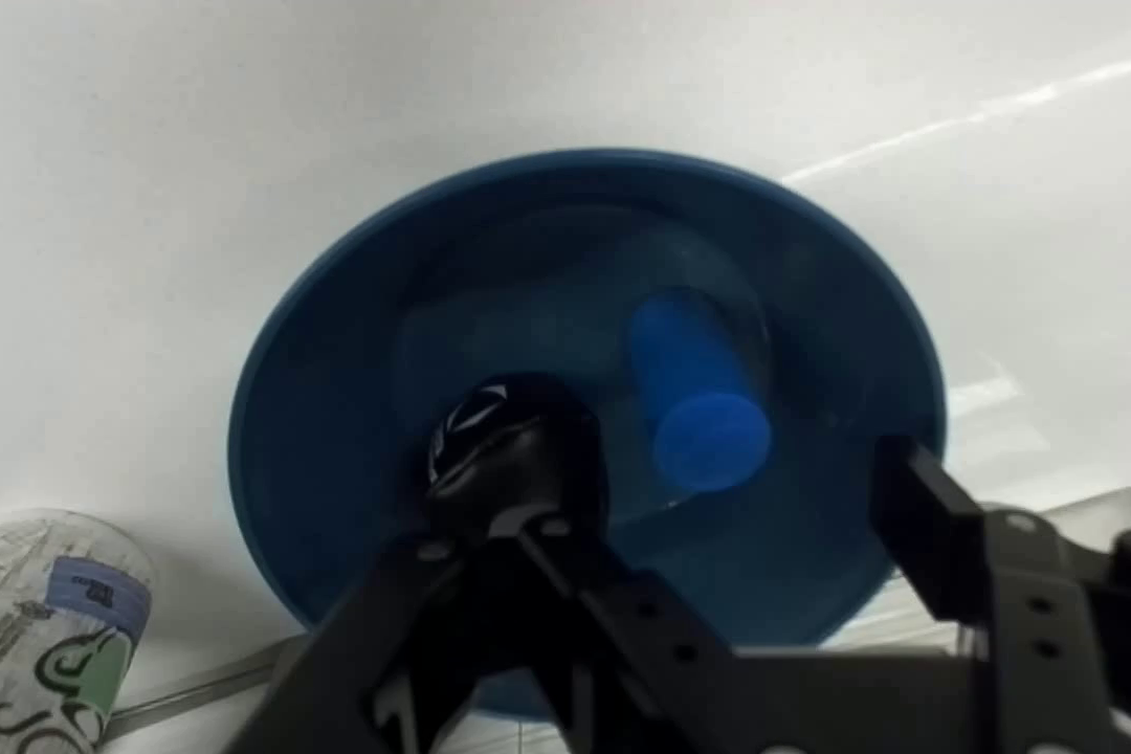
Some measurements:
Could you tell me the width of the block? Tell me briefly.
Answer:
The width across the block works out to 2.8 centimetres.
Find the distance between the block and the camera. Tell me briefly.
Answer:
The block sits 18.9 centimetres from the camera.
